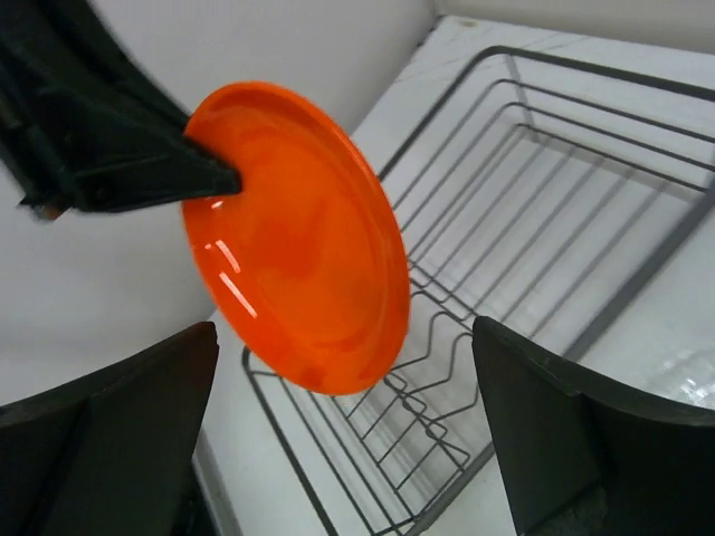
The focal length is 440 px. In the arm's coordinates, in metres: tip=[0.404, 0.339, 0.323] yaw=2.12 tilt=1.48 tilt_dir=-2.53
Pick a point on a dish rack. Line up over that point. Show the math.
Dish rack: at (544, 189)
Spot straight below the gripper: (400, 363)
Error right in the image: about 0.053 m
Error up in the image: about 0.252 m
Image right, in the arm's axes = (cos(yaw), sin(yaw)) = (cos(2.12), sin(2.12)) = (-0.522, 0.853)
Image up, in the arm's axes = (-sin(yaw), cos(yaw)) = (-0.853, -0.522)
Move = error right * image right + error up * image up = 0.053 * (-0.522, 0.853) + 0.252 * (-0.853, -0.522) = (-0.243, -0.086) m
Target = tip + move = (0.404, 0.339) + (-0.243, -0.086) = (0.161, 0.253) m
Length of the move = sqrt((-0.243)^2 + (-0.086)^2) = 0.258 m
Lined up before moving (within 0.02 m)? 0.258 >= 0.02, so no
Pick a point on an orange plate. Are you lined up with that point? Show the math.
Orange plate: at (298, 256)
Spot straight below the gripper: (400, 363)
Error right in the image: about -0.041 m
Error up in the image: about 0.058 m
Image right, in the arm's axes = (cos(yaw), sin(yaw)) = (cos(2.12), sin(2.12)) = (-0.522, 0.853)
Image up, in the arm's axes = (-sin(yaw), cos(yaw)) = (-0.853, -0.522)
Move = error right * image right + error up * image up = -0.041 * (-0.522, 0.853) + 0.058 * (-0.853, -0.522) = (-0.028, -0.065) m
Target = tip + move = (0.404, 0.339) + (-0.028, -0.065) = (0.376, 0.274) m
Length of the move = sqrt((-0.028)^2 + (-0.065)^2) = 0.071 m
Lined up (within 0.02 m)? 0.071 >= 0.02, so no
